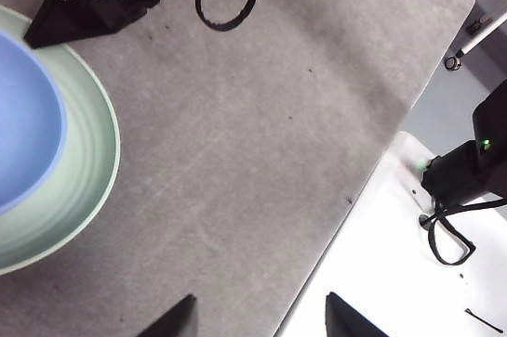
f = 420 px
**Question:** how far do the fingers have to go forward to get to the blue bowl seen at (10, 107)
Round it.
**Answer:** around 19 centimeters

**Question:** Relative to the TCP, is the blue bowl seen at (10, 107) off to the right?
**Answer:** no

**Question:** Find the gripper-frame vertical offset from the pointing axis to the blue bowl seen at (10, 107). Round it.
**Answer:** up: 3 centimeters

